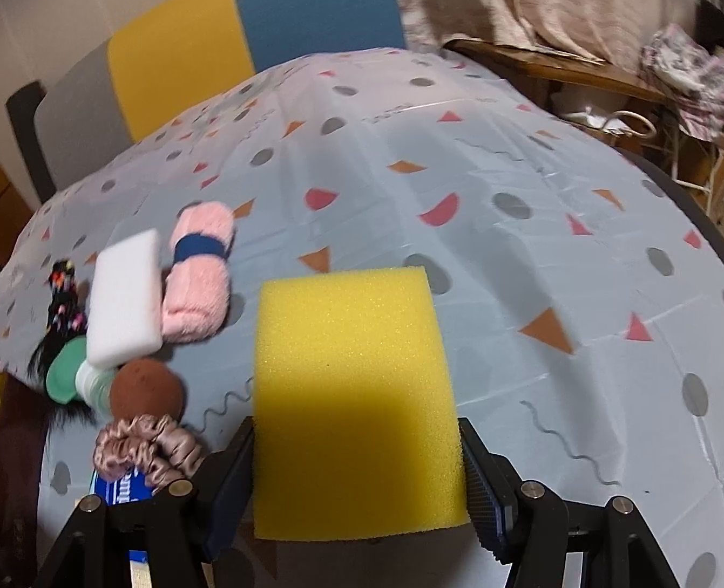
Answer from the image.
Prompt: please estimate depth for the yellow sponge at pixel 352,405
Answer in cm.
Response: Somewhere near 9.8 centimeters.

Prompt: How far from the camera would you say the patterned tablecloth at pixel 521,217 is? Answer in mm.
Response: Roughly 218 millimeters.

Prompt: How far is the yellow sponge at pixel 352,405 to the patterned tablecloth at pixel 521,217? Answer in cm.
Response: Looks like 19.2 centimeters.

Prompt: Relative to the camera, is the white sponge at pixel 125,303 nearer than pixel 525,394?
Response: nope

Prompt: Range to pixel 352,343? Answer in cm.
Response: It's about 11.1 centimeters away.

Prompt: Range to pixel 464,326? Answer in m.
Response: About 0.178 meters.

